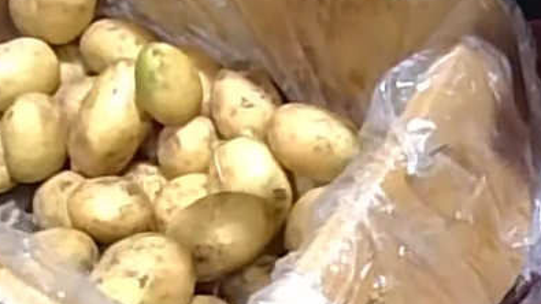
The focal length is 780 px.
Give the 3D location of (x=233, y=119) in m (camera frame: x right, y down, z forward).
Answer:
(-0.033, -0.029, 0.702)

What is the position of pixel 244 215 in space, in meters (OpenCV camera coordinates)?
(-0.020, 0.049, 0.611)

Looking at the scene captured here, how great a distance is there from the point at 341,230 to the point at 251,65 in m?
0.364

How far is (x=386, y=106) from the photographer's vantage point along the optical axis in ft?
1.429

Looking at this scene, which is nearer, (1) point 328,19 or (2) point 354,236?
(2) point 354,236

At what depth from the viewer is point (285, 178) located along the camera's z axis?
651mm

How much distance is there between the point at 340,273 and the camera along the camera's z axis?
38.0 cm

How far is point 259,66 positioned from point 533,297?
0.332 meters

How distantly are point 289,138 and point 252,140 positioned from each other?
0.056 metres

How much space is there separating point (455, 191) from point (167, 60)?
0.335 metres

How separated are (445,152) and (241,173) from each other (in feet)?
0.822

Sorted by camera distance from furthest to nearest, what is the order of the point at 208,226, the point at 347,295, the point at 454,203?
the point at 208,226 → the point at 454,203 → the point at 347,295

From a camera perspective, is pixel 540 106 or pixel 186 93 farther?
pixel 186 93

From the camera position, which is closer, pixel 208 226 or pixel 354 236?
pixel 354 236

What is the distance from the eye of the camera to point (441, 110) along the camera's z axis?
424mm

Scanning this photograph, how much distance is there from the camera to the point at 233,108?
70.0 cm

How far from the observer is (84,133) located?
0.717 m

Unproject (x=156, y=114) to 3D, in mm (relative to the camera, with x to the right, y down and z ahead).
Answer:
(-102, -34, 708)

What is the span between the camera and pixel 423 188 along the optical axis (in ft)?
1.372

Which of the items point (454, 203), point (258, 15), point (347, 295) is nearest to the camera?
point (347, 295)

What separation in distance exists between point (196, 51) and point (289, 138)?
0.624ft

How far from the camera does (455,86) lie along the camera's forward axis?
1.413 feet

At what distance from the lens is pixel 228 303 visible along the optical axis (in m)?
0.613
